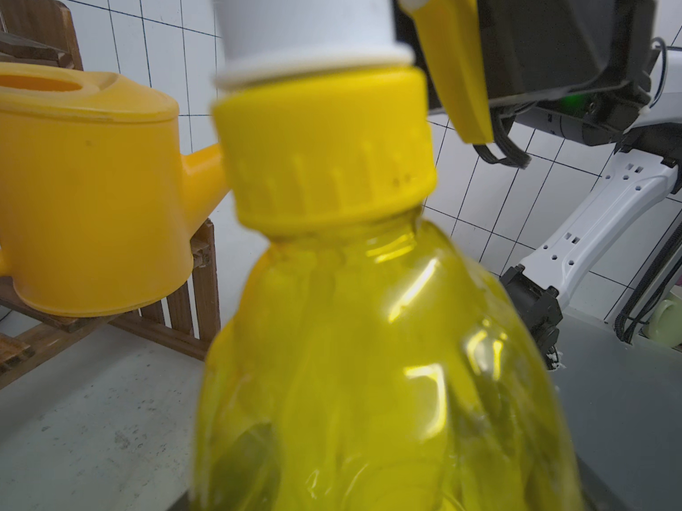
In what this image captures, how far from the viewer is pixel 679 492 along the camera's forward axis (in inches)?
12.03

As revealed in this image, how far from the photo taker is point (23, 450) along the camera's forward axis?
27.2 cm

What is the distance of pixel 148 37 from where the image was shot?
0.605 m

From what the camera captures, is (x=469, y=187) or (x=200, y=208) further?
(x=469, y=187)

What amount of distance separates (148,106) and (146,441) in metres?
0.263

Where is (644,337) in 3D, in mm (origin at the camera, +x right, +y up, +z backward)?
(632, -160, -547)

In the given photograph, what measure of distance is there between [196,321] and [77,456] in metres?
0.124

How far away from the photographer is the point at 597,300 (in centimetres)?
55.8

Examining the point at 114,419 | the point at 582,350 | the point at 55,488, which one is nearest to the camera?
the point at 55,488

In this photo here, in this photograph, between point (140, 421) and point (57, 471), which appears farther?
point (140, 421)

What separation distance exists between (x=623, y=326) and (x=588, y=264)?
362 mm

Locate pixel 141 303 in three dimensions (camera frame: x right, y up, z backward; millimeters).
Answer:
(-124, -28, -208)

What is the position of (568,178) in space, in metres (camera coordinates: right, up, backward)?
(0.430, 0.137, -0.515)

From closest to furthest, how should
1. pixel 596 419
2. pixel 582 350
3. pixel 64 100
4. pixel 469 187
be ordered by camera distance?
pixel 64 100 → pixel 596 419 → pixel 582 350 → pixel 469 187

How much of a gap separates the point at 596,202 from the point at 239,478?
0.430 meters

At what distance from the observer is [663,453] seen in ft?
1.125

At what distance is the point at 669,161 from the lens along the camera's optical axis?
0.974ft

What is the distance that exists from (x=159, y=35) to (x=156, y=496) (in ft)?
2.310

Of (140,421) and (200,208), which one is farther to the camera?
(140,421)

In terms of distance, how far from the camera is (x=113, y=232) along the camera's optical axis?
0.588 feet

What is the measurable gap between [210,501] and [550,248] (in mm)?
385

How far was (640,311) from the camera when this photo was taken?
0.508 m

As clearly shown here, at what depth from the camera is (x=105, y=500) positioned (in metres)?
0.252
